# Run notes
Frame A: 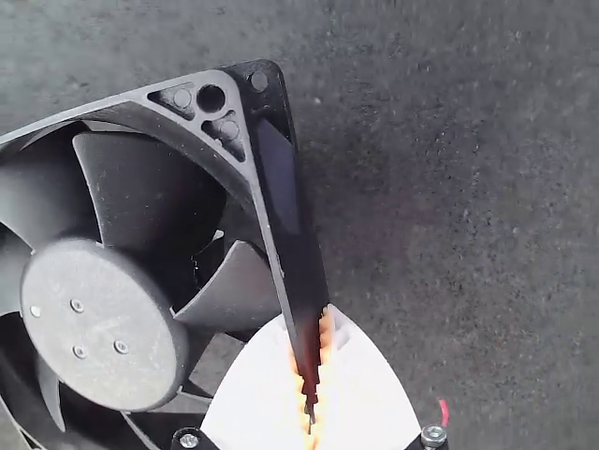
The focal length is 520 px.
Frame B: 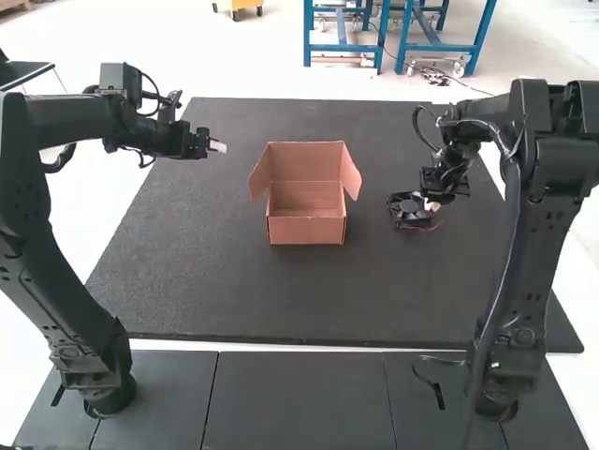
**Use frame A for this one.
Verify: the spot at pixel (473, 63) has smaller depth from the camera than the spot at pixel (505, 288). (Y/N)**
Y

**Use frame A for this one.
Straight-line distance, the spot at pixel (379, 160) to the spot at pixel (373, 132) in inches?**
About 0.3 inches, straight-line.

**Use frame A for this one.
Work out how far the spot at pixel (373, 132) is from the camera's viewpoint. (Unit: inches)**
It's 6.0 inches away.

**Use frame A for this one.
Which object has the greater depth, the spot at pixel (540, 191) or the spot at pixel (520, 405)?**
I think the spot at pixel (520, 405).

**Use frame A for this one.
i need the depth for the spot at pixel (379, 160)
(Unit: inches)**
Roughly 6.1 inches from the viewpoint.

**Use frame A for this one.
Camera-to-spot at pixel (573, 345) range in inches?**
It's about 6.7 inches away.

